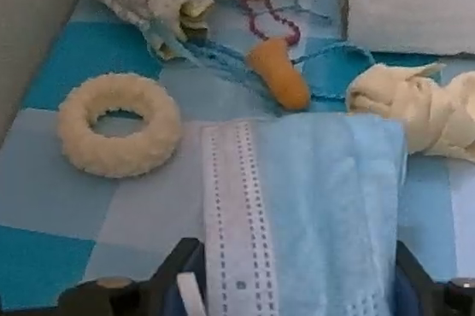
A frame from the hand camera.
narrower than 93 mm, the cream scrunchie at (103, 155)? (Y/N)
Y.

